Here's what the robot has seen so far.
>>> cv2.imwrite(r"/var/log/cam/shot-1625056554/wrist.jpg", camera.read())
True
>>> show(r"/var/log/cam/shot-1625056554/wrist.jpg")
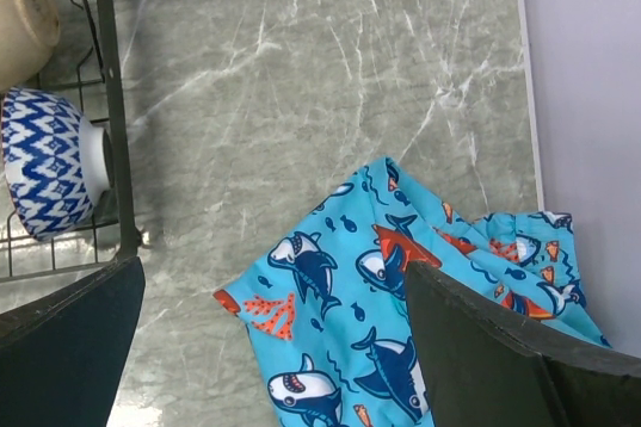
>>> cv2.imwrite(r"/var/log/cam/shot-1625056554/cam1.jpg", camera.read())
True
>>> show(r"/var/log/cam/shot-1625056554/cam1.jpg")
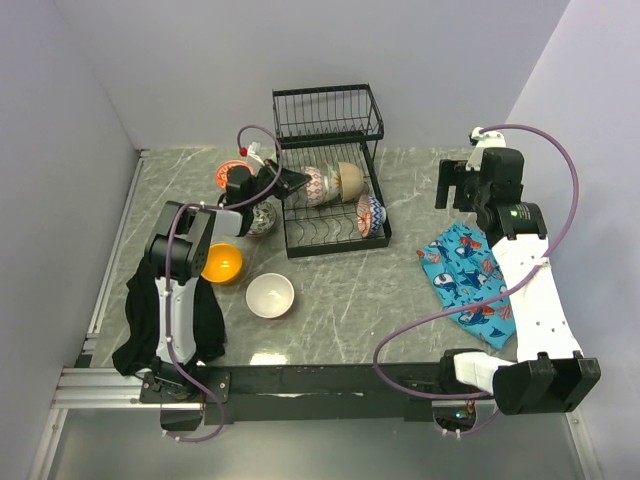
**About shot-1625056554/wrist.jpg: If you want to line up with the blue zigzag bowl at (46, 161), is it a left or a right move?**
left

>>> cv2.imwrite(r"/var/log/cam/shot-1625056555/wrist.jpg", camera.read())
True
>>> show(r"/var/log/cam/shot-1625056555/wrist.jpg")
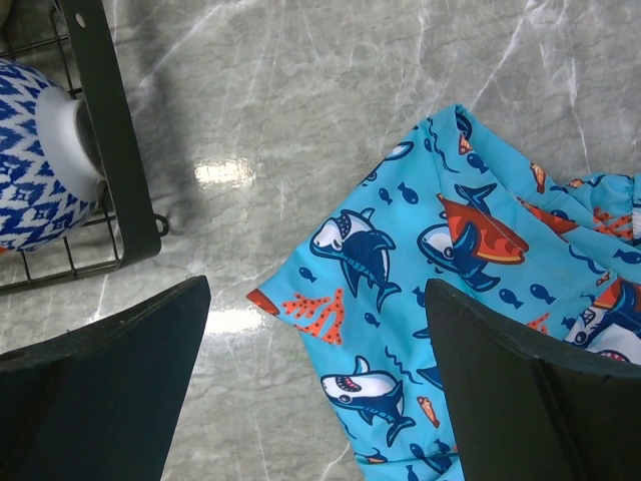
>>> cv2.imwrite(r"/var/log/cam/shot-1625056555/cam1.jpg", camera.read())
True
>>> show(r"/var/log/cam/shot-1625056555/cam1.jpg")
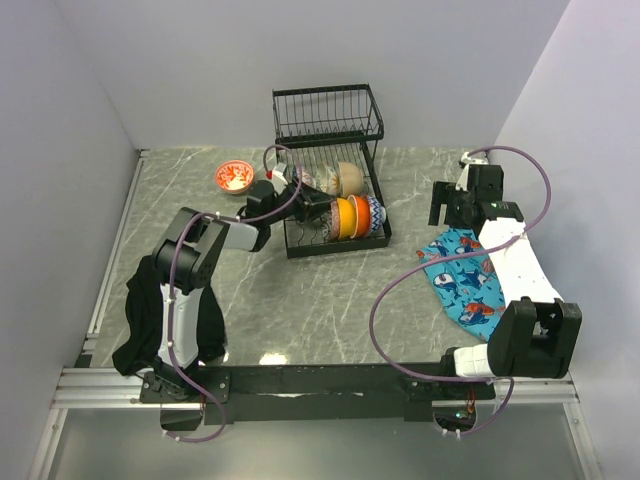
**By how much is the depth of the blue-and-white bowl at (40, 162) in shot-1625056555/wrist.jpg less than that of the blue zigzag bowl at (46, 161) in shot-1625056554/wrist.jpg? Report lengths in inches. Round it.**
4

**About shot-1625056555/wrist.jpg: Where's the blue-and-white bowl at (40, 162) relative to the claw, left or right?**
left

